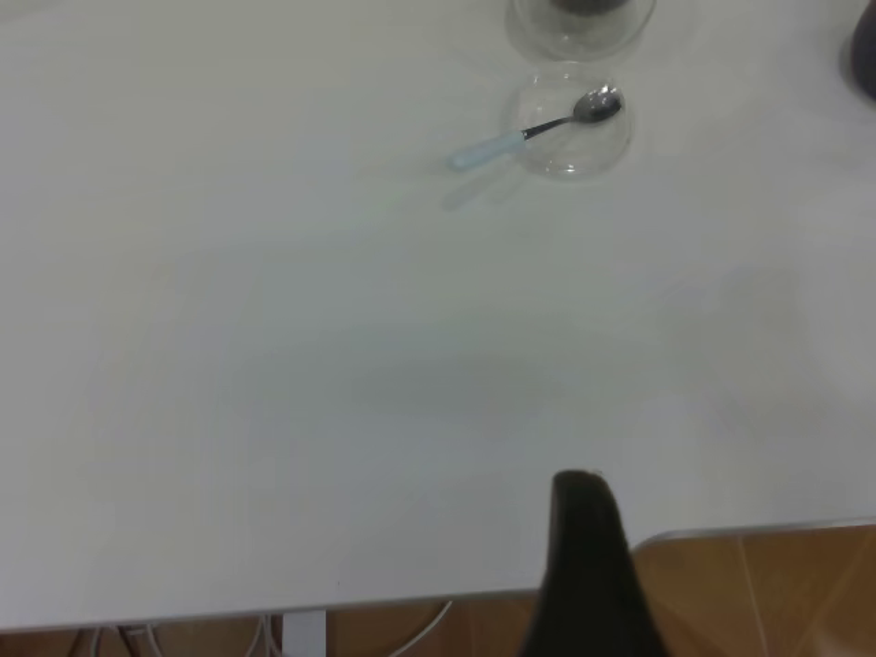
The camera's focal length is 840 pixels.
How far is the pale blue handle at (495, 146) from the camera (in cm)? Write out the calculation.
Actual size ≈ 5.5 cm
Endpoints: (450, 165), (523, 136)
Size in the image = sqrt((523 - 450)^2 + (165 - 136)^2) = 79 px
Depth = focal length * actual size / size in the image = 840 * 5.5 / 79 = 58.5 cm
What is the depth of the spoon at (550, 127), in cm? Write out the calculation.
Actual size ≈ 12.7 cm
Endpoints: (455, 170), (619, 96)
Size in the image = sqrt((619 - 455)^2 + (170 - 96)^2) = 180 px
Depth = focal length * actual size / size in the image = 840 * 12.7 / 180 = 59.3 cm
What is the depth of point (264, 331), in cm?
51.7
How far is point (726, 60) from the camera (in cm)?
60.4
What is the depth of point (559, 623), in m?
0.087
